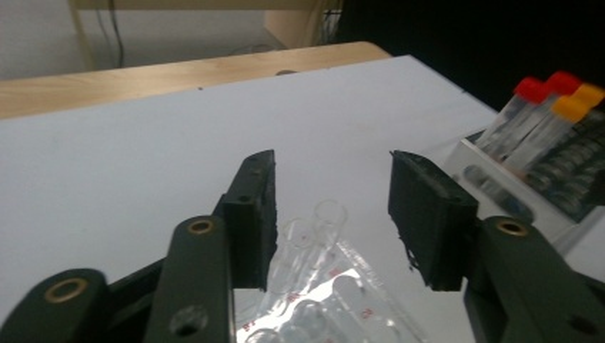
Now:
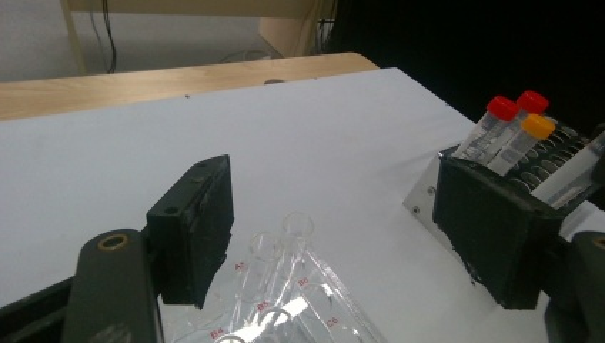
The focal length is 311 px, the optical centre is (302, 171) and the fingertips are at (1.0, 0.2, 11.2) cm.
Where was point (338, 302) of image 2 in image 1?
[372, 293]
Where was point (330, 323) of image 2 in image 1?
[364, 314]
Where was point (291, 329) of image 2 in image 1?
[321, 321]
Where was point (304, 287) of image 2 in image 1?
[335, 278]
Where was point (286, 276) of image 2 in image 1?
[313, 266]
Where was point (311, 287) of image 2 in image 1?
[342, 278]
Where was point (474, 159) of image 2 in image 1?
[498, 145]
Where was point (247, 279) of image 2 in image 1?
[278, 268]
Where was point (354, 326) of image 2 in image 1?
[389, 317]
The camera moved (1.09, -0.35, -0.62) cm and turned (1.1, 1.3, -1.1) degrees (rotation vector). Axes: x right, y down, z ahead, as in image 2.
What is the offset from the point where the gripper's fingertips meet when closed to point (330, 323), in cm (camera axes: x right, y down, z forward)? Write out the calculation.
Same point in image 1: (364, 314)
Lens distortion: small
Without the rotation = (364, 314) rotated by (-1.1, -1.3, 1.1) degrees = (354, 322)
Shift in x = 354 − 330 = 24 px
Pixels from centre = 354 − 302 = 52 px
Depth = (focal length × move right − pixels from centre × move ahead) / shift = (311 × 1.09 − 52 × (-0.62)) / 24 = (338.99 − (-32.24)) / 24 = 371.23 / 24 = 15.5 cm
Right of the camera = (x − centre x) × depth / focal length = (330 − 302) × 15.5 / 311 = 1.4 cm
Down from the camera = (y − centre y) × depth / focal length = (323 − 171) × 15.5 / 311 = 7.6 cm
Offset = (right, down, depth) − fingertips = (1.4, 7.6, 15.5) − (1.0, 0.2, 11.2) = (0.4, 7.4, 4.3) cm
Is that point where the fingertips would close? no
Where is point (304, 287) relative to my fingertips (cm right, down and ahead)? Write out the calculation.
Same point in image 1: (335, 278)
Lens distortion: small
Without the rotation = (335, 278) rotated by (-1.1, -1.3, 1.1) degrees = (326, 285)
Shift in x = 326 − 304 = 22 px
Pixels from centre = 326 − 302 = 24 px
Depth = (focal length × move right − pixels from centre × move ahead) / shift = (311 × 1.09 − 24 × (-0.62)) / 22 = (338.99 − (-14.88)) / 22 = 353.87 / 22 = 16.1 cm
Right of the camera = (x − centre x) × depth / focal length = (304 − 302) × 16.1 / 311 = 0.1 cm
Down from the camera = (y − centre y) × depth / focal length = (287 − 171) × 16.1 / 311 = 6.0 cm
Offset = (right, down, depth) − fingertips = (0.1, 6.0, 16.1) − (1.0, 0.2, 11.2) = (-0.9, 5.8, 4.9) cm
Is that point where the fingertips would close? no
